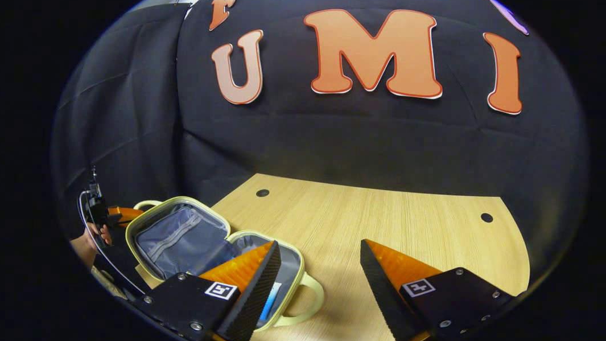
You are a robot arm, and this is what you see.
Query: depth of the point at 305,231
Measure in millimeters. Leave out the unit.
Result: 499
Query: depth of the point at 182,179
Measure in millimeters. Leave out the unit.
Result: 879
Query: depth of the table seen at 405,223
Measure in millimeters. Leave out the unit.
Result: 455
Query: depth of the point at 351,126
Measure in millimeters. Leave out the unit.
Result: 517
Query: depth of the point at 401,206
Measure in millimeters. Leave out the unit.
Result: 524
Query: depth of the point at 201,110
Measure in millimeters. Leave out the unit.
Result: 737
